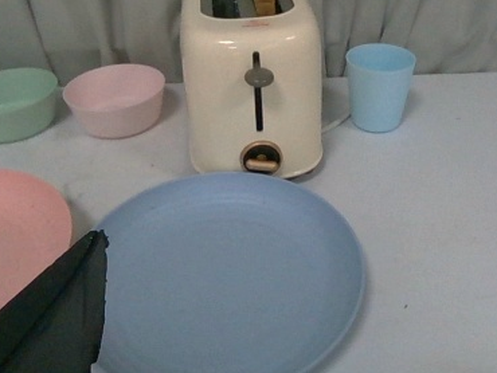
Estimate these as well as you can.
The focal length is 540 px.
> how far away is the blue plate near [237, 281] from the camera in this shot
Estimated at 429 mm.
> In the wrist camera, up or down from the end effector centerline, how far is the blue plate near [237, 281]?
Jog 261 mm down.
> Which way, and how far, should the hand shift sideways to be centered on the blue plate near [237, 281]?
Maybe 27 mm left.
